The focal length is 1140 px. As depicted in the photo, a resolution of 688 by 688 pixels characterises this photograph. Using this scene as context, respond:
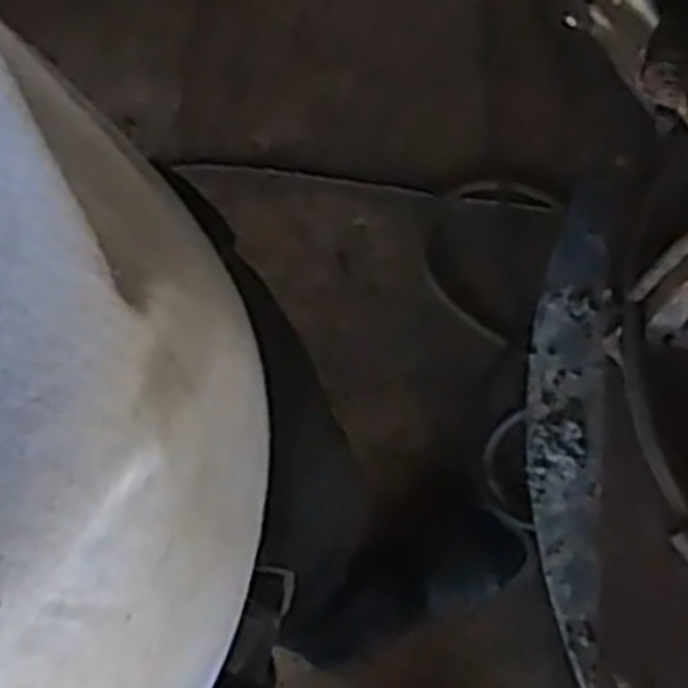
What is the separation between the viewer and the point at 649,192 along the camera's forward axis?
1.253 ft

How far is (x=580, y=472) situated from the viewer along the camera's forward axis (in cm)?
37.1

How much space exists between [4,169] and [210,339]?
0.277 feet

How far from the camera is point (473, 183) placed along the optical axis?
1.336m

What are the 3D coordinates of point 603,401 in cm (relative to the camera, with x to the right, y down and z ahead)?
(8.8, 1.9, 37.8)

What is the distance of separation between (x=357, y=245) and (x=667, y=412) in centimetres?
101.1

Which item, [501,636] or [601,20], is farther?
[501,636]

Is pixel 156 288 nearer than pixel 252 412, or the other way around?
pixel 156 288

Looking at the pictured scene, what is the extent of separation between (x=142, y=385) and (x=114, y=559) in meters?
0.041

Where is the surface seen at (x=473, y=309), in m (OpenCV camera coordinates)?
(0.147, -0.039, 1.274)

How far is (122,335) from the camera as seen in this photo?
0.838ft

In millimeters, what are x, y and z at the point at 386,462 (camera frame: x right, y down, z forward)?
(48, 128, 1230)

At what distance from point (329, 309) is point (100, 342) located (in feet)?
3.507

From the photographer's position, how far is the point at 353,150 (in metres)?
1.405

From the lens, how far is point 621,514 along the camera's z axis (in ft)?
1.186

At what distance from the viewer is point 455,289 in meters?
1.289

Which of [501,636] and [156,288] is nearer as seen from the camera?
[156,288]

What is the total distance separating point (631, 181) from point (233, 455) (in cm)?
16.6

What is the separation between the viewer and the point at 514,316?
4.120ft

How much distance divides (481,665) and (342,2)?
856 millimetres

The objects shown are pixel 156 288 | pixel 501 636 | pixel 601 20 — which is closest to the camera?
pixel 156 288

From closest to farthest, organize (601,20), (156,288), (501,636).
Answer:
1. (156,288)
2. (601,20)
3. (501,636)

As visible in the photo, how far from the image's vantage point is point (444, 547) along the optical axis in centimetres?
117.5
